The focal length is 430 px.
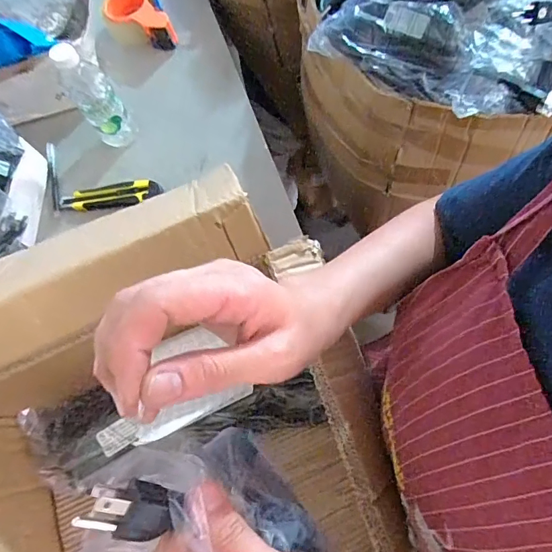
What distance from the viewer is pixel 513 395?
0.218 meters

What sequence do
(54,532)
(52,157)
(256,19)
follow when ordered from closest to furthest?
1. (54,532)
2. (52,157)
3. (256,19)

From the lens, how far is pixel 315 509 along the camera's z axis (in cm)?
49.4

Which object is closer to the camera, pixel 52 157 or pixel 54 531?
pixel 54 531

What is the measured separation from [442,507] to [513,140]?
0.488 m

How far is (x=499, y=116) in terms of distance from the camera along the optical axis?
1.699 feet

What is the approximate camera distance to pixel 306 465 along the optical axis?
511 mm

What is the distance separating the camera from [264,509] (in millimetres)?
498

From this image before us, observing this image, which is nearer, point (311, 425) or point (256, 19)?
point (311, 425)

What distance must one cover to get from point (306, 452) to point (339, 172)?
464 millimetres

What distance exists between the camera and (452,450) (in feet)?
0.813

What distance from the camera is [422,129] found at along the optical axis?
565 millimetres

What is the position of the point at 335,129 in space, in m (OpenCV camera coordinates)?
(0.101, -0.236, 0.684)

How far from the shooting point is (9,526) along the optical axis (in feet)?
1.581

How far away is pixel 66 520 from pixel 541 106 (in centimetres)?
76.6

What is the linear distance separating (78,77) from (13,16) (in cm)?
25.6

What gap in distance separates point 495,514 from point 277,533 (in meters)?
0.331

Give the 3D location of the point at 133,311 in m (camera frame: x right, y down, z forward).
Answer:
(-0.060, 0.015, 0.194)

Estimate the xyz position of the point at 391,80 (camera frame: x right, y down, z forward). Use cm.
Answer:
(15.8, -26.3, 55.9)

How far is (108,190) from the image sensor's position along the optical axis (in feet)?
2.251

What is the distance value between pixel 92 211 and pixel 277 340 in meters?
0.562

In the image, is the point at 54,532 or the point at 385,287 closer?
the point at 385,287

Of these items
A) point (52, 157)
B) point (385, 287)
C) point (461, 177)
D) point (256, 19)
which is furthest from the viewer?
point (256, 19)
